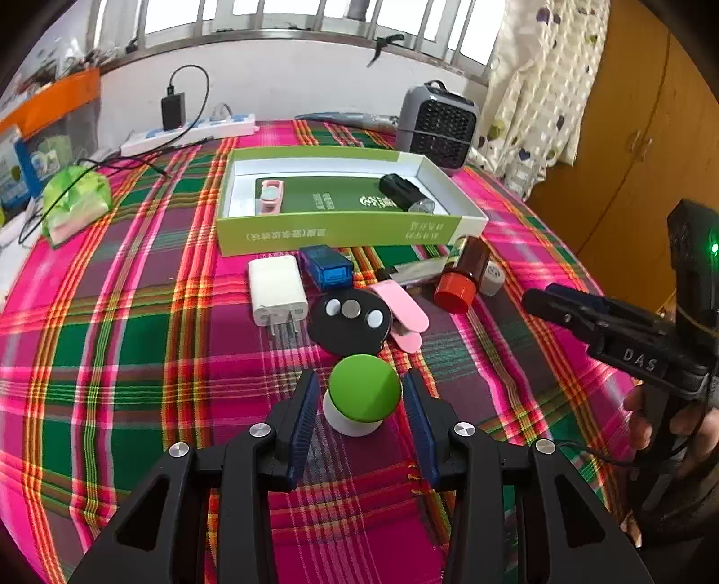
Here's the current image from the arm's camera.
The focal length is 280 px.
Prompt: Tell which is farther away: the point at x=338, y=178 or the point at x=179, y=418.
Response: point at x=338, y=178

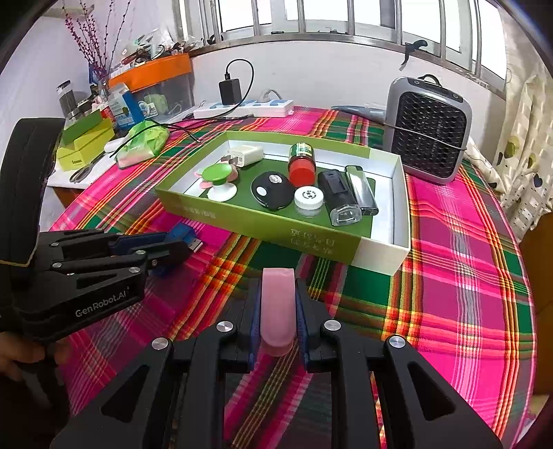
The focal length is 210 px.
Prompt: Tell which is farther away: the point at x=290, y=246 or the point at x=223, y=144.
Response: point at x=223, y=144

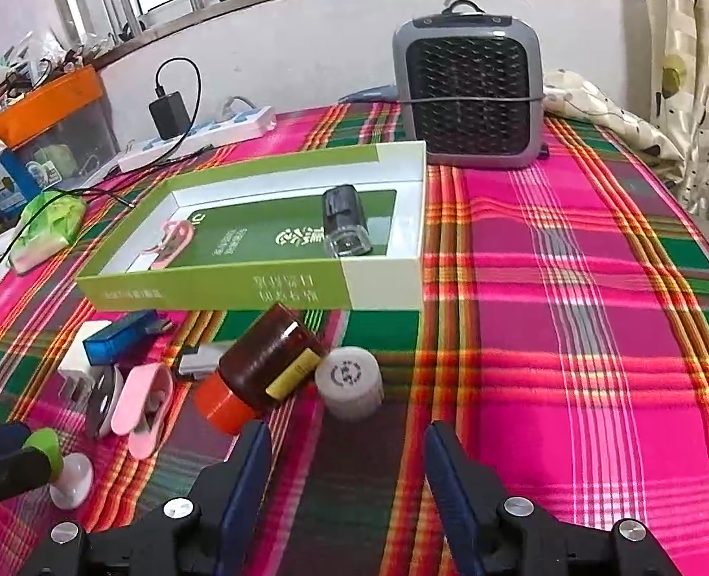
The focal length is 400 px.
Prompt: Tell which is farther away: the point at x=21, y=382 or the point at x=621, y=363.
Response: point at x=21, y=382

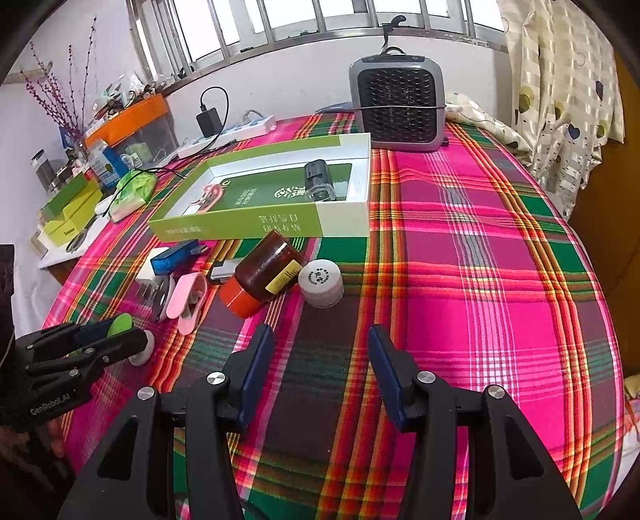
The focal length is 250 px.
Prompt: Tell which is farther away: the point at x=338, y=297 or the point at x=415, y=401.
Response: point at x=338, y=297

